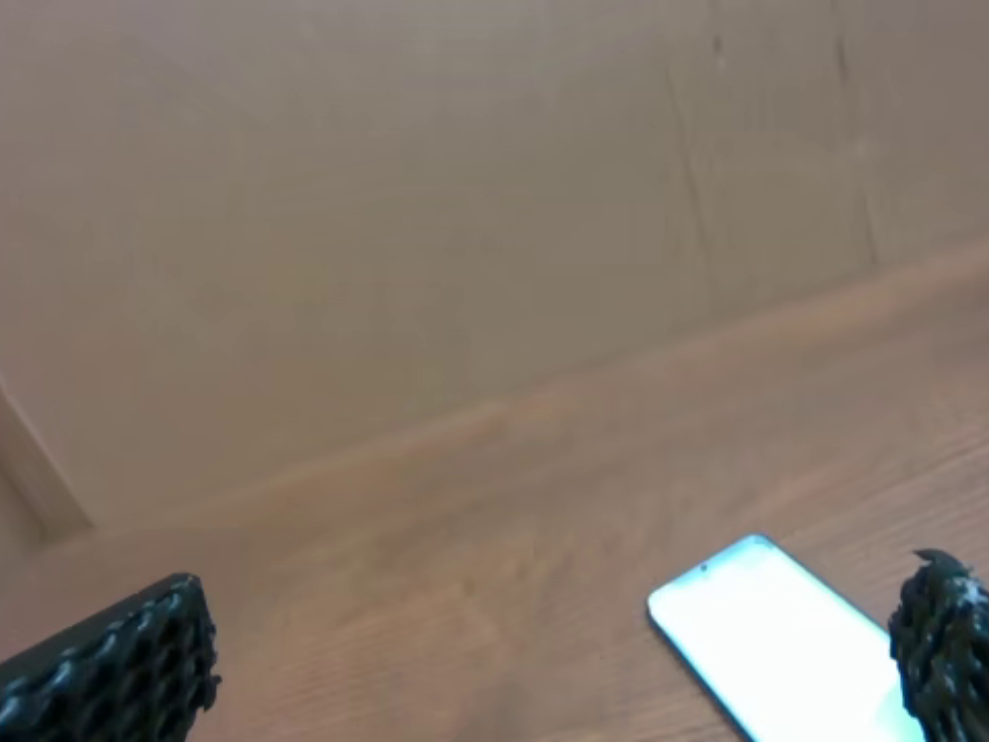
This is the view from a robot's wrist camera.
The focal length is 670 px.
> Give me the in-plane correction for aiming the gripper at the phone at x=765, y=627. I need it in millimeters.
106mm to the right, then 167mm down
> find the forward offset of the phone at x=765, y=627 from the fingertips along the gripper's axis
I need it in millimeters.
approximately 153mm
